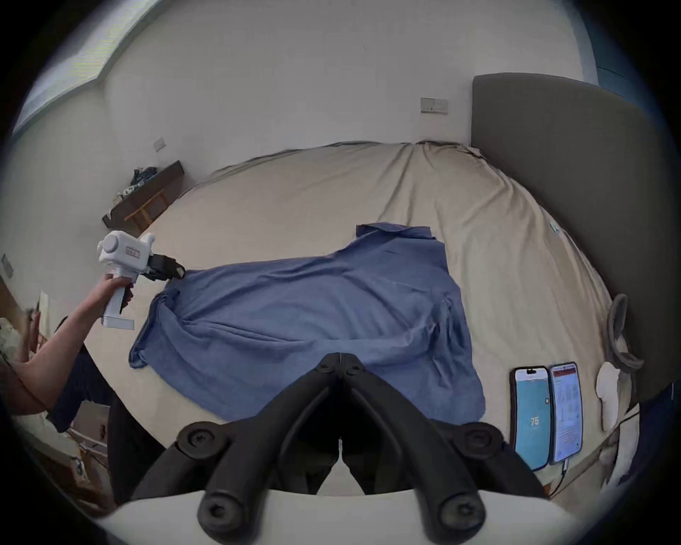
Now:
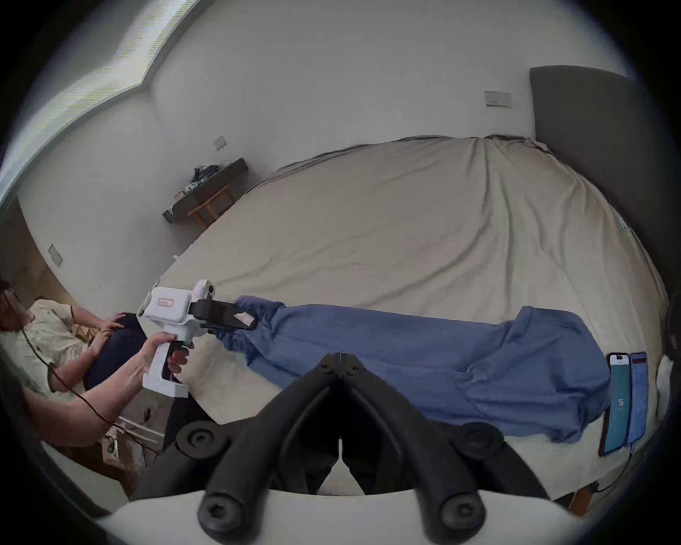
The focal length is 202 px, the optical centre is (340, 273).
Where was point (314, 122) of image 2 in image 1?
[249, 126]
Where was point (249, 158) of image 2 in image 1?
[185, 161]
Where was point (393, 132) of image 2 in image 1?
[324, 137]
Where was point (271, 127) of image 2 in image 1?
[208, 129]
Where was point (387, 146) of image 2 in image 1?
[315, 151]
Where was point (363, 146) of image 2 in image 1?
[294, 150]
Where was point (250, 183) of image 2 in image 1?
[185, 187]
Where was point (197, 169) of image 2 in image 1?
[137, 171]
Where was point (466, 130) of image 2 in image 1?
[398, 136]
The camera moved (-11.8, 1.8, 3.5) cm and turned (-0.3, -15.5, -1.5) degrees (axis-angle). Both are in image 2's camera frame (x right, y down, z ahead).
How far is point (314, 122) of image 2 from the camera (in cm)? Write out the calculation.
In image 1: (249, 126)
Lens distortion: too large to triangulate
Estimated depth ≈ 115.2 cm
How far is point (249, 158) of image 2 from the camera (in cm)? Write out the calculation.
In image 1: (185, 161)
Lens distortion: too large to triangulate
Estimated depth ≈ 151.5 cm
